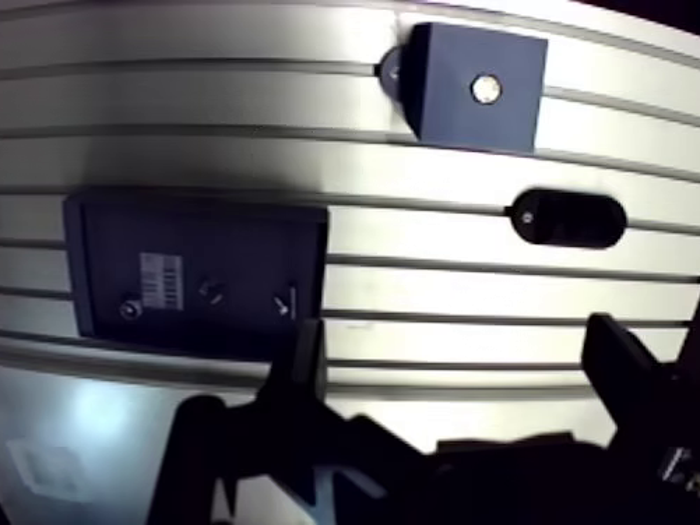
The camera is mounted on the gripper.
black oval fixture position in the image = (565, 218)
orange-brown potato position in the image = Orange-brown potato not visible
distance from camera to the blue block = 31.2 cm
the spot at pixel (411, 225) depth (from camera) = 41.7 cm
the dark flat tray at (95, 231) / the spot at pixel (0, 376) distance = 21.6 cm
